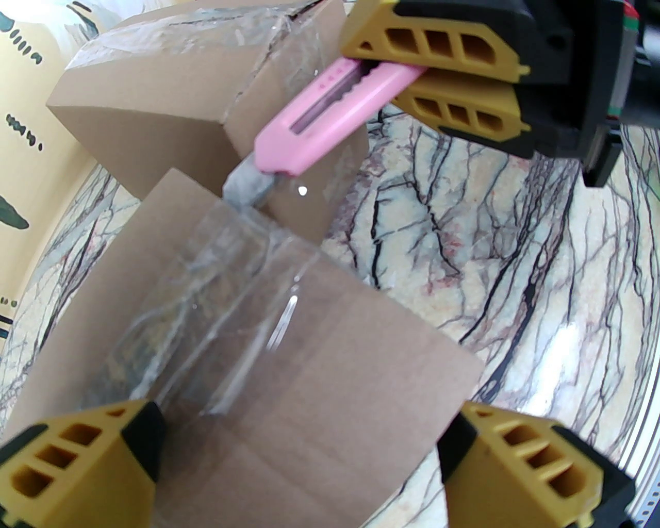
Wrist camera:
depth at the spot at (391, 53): 8.8 cm
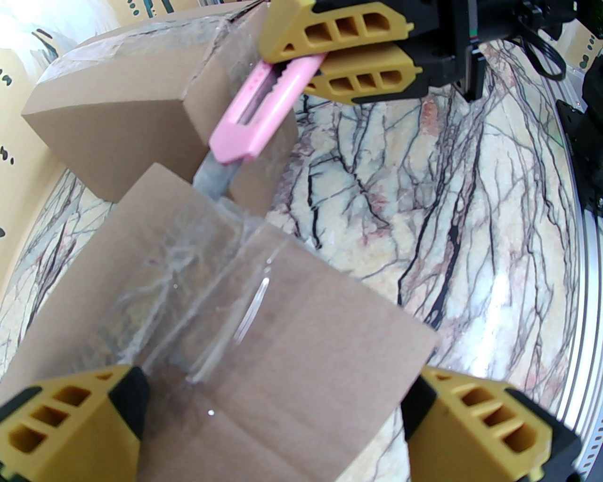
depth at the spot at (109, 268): 10.9 cm
